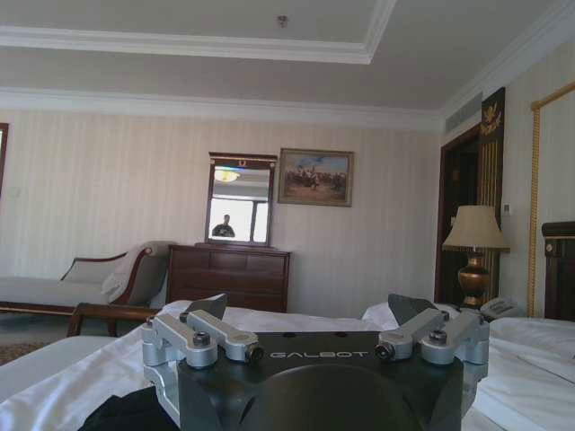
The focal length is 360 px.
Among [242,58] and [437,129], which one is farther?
[437,129]

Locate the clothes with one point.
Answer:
(127, 413)

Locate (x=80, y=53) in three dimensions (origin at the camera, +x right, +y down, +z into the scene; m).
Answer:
(-1.789, -1.435, 3.030)

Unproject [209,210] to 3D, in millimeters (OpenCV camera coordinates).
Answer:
(-845, -100, 3826)

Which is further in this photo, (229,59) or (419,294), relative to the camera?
(419,294)

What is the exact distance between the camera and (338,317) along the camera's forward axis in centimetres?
374.3

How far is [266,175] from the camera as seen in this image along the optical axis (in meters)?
3.846

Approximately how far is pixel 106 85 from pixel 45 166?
3.837 ft

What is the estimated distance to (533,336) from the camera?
156.4 centimetres

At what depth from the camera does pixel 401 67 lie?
116.94 inches

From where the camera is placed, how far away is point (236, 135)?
12.876ft

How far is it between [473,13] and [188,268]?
300.3cm

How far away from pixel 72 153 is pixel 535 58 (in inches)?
172.26

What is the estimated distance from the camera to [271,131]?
391.7 cm

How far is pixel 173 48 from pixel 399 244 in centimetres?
287.1

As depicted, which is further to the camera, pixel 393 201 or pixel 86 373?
pixel 393 201

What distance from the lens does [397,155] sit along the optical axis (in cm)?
386.6

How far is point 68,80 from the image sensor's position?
359.7 cm
